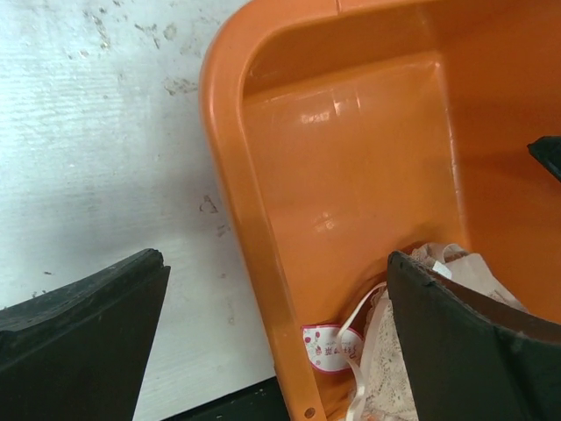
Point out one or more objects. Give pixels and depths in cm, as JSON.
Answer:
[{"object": "small white label", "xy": [323, 346], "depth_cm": 30.7}]

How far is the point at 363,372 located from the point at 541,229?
0.192 meters

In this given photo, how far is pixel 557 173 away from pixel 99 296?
10.55 inches

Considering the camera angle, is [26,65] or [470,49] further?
[470,49]

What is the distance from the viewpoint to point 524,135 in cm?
29.8

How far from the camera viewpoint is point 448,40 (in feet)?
1.001

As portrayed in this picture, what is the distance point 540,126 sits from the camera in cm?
28.7

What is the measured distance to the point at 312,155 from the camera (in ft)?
0.951

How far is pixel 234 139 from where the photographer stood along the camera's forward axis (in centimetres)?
15.4

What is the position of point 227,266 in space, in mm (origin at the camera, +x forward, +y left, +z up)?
(275, 38, -40)

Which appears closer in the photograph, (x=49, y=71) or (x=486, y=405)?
(x=486, y=405)

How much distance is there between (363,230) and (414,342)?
0.209 meters

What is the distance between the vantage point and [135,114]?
0.233 m

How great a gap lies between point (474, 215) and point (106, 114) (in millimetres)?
321

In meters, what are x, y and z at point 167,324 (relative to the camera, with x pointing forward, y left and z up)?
(0.261, 0.078, -0.079)

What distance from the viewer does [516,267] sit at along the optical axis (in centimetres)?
34.1

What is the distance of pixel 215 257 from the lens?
270 millimetres

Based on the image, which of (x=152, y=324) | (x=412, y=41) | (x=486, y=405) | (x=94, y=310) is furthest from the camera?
(x=412, y=41)
